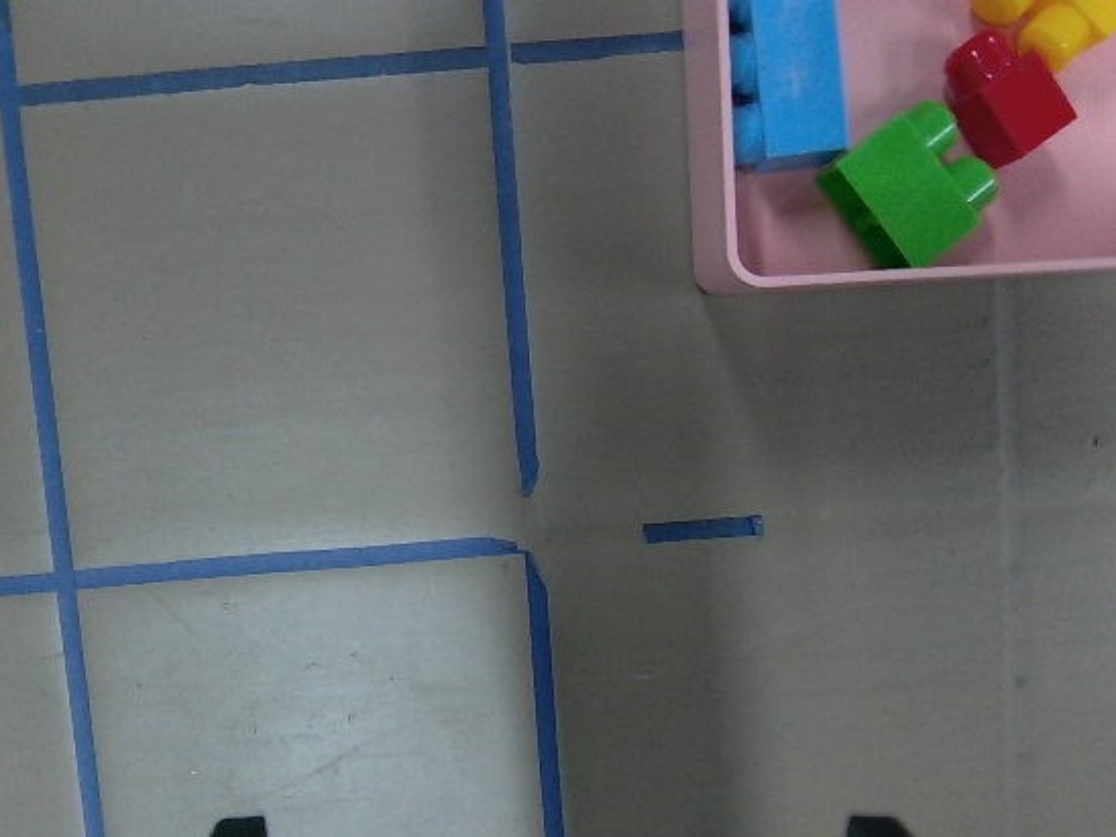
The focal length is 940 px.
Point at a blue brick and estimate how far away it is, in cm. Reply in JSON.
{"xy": [785, 51], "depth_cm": 42.3}
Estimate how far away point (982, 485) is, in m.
0.476
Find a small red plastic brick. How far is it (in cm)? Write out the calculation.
Location: (1007, 100)
Opposite edges: (967, 44), (1036, 147)
Apparent span = √((1036 − 967)² + (147 − 44)²) = 124 px
Real span ≈ 5.7 cm
Distance from the camera = focal length × real span / apparent span = 940 × 5.7 / 124 = 43.2 cm
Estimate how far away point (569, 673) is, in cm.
48.5
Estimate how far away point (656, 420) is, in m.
0.474
